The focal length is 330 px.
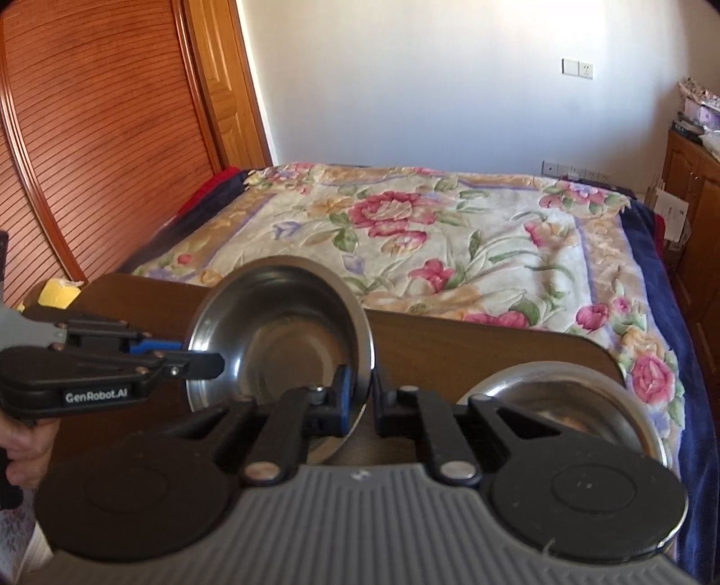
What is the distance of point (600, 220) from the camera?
0.795m

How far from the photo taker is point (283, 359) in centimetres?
17.8

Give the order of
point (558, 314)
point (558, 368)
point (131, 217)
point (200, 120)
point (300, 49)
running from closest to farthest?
point (558, 368)
point (558, 314)
point (131, 217)
point (200, 120)
point (300, 49)

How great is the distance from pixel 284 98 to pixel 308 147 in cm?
38.0

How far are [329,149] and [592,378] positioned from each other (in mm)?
2137

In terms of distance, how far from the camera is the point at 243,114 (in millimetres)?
1839

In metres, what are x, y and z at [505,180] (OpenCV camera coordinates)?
(0.487, -0.396, 1.023)

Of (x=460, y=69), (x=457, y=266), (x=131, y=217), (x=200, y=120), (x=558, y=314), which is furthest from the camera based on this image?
(x=460, y=69)

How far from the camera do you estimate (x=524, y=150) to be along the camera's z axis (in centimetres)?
154.5

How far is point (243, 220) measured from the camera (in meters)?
0.996

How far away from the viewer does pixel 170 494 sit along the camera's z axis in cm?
4.6

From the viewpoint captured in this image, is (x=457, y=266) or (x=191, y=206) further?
(x=191, y=206)

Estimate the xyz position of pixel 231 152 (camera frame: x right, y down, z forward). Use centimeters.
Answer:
(-83.6, -91.5, 187.5)

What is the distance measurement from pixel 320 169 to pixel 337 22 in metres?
1.040

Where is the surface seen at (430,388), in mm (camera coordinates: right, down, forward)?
(45, 61, 215)

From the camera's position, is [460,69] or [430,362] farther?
[460,69]

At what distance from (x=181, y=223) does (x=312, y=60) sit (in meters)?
1.367

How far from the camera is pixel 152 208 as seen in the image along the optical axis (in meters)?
0.935

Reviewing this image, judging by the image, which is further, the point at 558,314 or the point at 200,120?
the point at 200,120

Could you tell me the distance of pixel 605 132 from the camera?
1.255 meters

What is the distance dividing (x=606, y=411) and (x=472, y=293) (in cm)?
54.3

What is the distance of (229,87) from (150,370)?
2149mm

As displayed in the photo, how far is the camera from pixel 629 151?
4.076 ft
